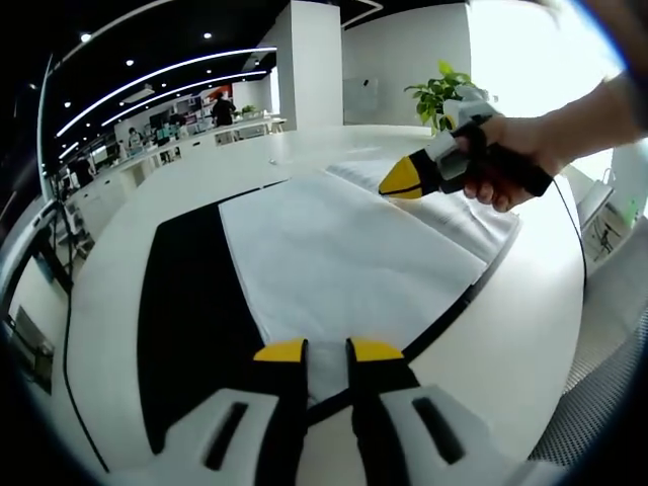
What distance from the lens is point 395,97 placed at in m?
2.37

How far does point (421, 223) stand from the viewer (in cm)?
21.1

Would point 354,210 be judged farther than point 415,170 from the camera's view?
Yes

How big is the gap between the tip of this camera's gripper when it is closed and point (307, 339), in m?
0.02

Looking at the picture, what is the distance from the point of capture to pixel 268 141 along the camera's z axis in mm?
737

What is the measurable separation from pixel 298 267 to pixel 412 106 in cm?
297.7

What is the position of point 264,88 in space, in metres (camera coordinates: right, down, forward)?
(-1.881, -4.692, 5.055)

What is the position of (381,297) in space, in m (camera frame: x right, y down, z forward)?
(0.039, 0.039, 0.145)

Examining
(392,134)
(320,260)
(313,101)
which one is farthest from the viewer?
(313,101)

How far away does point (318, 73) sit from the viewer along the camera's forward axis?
2.17 meters

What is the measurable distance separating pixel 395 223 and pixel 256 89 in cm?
697.0

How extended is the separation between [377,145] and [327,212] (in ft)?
1.53

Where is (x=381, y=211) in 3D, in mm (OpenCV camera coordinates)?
(61, -36, 233)

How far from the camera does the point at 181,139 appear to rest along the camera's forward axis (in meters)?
2.07

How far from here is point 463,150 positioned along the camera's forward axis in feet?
0.54

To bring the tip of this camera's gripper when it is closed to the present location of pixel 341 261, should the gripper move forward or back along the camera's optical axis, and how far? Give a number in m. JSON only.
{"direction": "forward", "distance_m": 0.062}

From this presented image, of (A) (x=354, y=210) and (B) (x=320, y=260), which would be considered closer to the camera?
(B) (x=320, y=260)

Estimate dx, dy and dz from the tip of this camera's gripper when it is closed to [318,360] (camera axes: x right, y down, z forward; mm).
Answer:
(-8, 11, -4)

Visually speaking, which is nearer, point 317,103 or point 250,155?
point 250,155

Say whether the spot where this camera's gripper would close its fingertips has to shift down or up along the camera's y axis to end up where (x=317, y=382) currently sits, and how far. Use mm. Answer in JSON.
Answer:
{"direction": "down", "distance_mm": 20}

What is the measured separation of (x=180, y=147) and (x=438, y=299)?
242.6 centimetres

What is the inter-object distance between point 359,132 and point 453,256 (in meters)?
0.83

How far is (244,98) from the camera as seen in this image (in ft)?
16.30

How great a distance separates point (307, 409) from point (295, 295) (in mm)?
83

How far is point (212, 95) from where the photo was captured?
175.22 inches

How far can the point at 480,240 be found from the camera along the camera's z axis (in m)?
0.18

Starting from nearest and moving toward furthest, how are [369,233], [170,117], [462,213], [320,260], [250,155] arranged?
[320,260] < [369,233] < [462,213] < [250,155] < [170,117]
